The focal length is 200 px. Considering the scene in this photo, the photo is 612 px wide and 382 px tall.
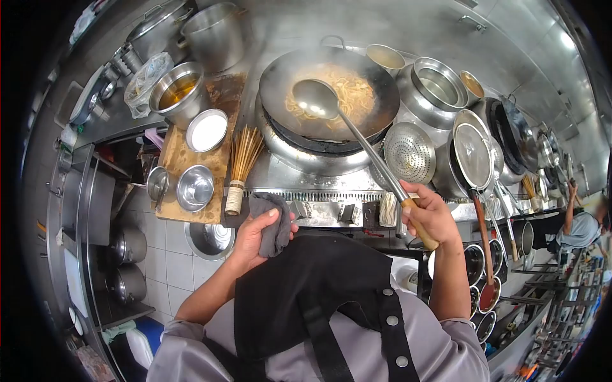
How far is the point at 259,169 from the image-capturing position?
0.663m

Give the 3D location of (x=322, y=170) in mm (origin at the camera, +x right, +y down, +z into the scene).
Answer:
(-6, -58, 679)

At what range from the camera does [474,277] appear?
0.518 metres

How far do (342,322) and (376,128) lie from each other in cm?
49.6

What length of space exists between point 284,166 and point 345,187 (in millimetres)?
222

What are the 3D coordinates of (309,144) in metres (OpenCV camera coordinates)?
(-0.043, -0.131, 0.585)

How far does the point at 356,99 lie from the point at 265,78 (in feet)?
0.992

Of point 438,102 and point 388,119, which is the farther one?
point 438,102

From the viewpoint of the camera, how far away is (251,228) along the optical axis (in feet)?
1.009

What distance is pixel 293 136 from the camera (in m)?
0.584

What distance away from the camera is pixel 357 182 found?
2.270 ft

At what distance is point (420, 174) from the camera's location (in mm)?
672

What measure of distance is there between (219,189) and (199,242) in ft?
1.789

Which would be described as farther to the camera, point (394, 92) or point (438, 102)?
point (438, 102)

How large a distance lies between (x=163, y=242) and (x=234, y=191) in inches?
49.60

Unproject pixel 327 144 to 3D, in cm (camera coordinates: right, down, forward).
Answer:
(1.1, -13.1, 58.7)

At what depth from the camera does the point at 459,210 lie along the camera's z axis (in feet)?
2.113

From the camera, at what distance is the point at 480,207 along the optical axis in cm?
50.3

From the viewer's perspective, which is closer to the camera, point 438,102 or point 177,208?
point 177,208

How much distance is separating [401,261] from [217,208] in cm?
104.7

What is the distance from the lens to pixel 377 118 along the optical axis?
1.794ft
